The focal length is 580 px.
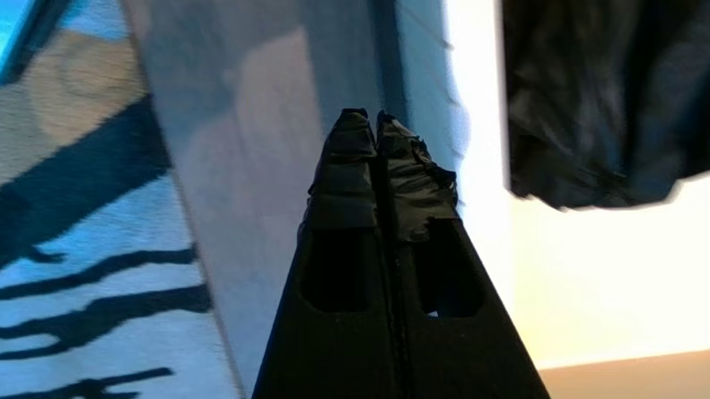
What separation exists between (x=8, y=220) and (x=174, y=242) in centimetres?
19.3

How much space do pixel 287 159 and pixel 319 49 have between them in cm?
13.1

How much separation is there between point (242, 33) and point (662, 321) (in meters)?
0.46

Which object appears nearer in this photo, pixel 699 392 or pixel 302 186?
pixel 699 392

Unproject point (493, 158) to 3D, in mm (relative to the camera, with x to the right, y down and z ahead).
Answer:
(54, -17, 230)

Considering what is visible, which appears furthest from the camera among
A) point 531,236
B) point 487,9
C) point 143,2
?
point 143,2

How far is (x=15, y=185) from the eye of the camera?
633mm

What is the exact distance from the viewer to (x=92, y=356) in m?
0.74

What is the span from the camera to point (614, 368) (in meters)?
0.42

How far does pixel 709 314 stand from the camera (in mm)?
418

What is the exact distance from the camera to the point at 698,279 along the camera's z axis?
1.330ft

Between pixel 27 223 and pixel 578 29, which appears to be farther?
pixel 27 223

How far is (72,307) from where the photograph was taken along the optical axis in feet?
2.33

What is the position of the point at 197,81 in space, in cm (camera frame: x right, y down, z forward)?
(-17.2, -12.9, 61.0)

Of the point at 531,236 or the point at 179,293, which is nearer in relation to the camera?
the point at 531,236

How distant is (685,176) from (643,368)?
0.618 ft

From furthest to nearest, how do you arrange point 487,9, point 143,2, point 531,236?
point 143,2
point 531,236
point 487,9

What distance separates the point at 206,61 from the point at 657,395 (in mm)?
495

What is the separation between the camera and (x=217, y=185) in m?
0.67

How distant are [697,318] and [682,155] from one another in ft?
0.63

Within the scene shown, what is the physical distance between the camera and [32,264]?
67.7 centimetres

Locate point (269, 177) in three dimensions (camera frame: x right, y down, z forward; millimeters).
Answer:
(-100, -27, 667)

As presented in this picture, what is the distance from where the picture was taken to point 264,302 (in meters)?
0.74
